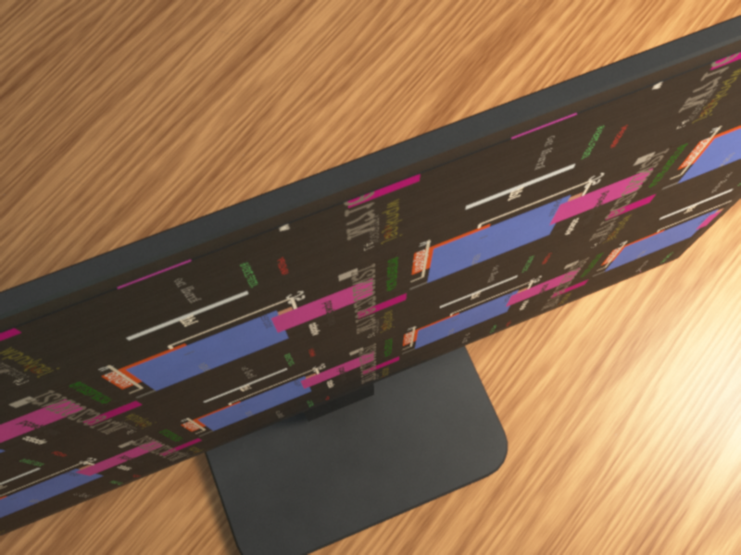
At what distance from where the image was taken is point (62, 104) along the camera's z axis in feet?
2.37

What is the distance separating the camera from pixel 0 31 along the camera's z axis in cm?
74.8

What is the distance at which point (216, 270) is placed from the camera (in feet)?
0.82

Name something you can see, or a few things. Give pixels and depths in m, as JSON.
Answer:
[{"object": "monitor", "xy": [360, 305], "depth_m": 0.349}]

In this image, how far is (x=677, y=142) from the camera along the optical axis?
31.7 centimetres

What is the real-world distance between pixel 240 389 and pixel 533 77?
0.46 metres

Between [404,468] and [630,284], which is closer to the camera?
[404,468]

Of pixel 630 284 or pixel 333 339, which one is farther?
pixel 630 284

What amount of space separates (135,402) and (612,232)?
24.6 cm

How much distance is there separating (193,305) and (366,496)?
0.37 meters

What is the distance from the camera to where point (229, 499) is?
0.60 m

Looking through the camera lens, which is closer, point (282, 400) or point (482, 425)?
point (282, 400)

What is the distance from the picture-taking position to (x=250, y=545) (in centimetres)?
59.2

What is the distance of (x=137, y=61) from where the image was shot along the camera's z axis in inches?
29.00

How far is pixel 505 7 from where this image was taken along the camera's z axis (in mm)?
752

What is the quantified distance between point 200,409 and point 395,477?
243 millimetres

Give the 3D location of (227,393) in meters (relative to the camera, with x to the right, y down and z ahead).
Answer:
(-0.071, 0.058, 0.397)

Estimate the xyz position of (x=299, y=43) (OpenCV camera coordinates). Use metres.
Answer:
(-0.066, -0.216, 0.741)
